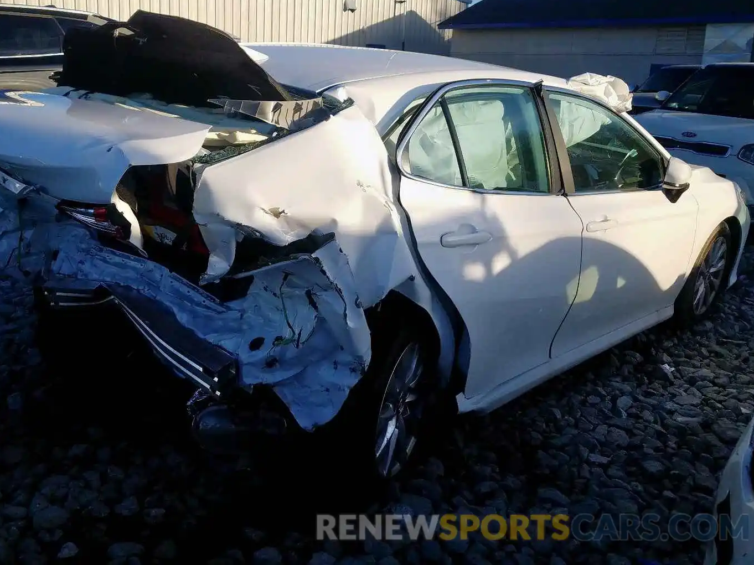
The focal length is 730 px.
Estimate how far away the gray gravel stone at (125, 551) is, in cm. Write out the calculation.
Edge pixels: (107, 552), (143, 550)
Real size: about 12.8 cm
Apparent size = sqrt((143 - 107)^2 + (552 - 550)^2) = 36 px
Depth = focal length * real size / apparent size = 730 * 12.8 / 36 = 259.6 cm
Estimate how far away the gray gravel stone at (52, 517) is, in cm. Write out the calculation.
Edge pixels: (32, 517), (68, 517)
Real size: about 13.1 cm
Apparent size = 68 - 32 = 36 px
Depth = focal length * real size / apparent size = 730 * 13.1 / 36 = 265.6 cm
